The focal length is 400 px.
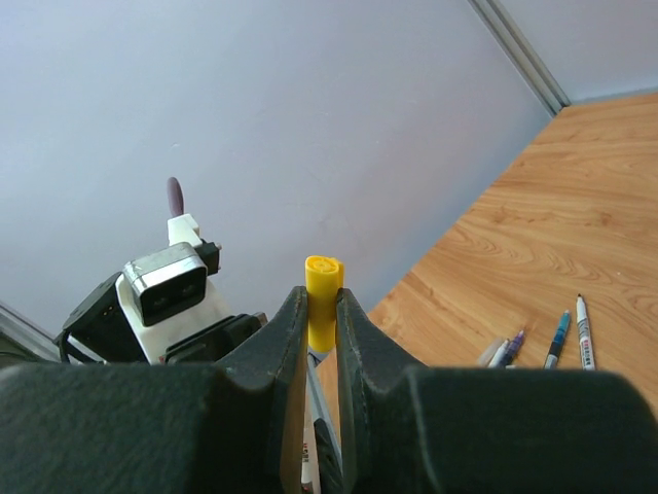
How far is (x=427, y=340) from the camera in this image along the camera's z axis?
59.1cm

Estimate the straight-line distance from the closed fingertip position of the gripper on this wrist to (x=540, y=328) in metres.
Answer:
0.403

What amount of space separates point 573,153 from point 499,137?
7.68 inches

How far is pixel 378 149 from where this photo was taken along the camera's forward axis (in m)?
0.778

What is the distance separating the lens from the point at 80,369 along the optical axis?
0.034 meters

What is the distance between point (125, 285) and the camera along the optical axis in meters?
0.237

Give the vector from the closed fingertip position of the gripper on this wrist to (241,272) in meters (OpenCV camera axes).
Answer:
(-0.159, 0.035, 0.630)

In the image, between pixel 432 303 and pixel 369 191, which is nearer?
pixel 432 303

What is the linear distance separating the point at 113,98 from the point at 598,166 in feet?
2.537

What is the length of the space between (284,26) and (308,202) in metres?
0.314

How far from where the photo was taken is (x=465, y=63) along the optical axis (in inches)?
30.42

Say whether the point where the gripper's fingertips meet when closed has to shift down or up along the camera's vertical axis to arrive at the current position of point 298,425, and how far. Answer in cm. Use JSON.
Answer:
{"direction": "down", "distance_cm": 2.1}

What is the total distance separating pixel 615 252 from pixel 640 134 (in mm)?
227

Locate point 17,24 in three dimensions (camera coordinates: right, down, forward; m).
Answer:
(-0.482, -0.344, 0.621)

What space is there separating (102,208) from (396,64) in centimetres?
59.8

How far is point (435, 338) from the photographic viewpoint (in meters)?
0.580

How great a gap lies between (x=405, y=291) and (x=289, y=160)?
12.82 inches

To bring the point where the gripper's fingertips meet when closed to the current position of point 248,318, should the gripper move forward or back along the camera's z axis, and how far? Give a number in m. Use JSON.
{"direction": "forward", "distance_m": 0.106}

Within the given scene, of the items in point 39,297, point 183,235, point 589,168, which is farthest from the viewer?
point 39,297

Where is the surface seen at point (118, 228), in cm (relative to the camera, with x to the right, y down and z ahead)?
(-37.5, -2.8, 71.8)

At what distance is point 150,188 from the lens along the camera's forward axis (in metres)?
0.713

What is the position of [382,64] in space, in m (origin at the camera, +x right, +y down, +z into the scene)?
(0.106, -0.336, 0.744)

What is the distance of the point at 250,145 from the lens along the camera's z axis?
2.397ft

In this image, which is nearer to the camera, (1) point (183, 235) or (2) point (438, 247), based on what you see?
(1) point (183, 235)

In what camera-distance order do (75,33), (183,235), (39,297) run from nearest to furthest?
(183,235) < (75,33) < (39,297)

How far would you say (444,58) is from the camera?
763 mm

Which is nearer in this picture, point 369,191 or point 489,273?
point 489,273
